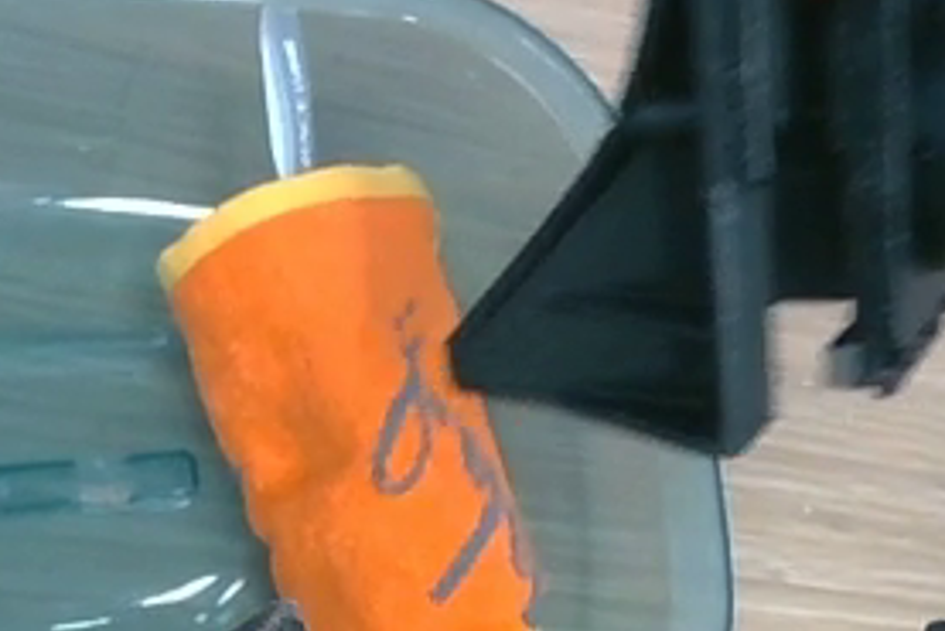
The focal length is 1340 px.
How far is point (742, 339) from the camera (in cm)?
25.1
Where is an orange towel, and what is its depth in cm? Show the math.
Position in the image: (315, 308)
Edge pixels: (240, 473), (483, 405)
Size in the image = √((483 − 240)² + (473 − 405)²) = 252 px
Actual size ≈ 6.9 cm
Distance = focal length × actual size / size in the image = 1340 × 6.9 / 252 = 36.7 cm
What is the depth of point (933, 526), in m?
0.500
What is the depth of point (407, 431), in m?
0.355
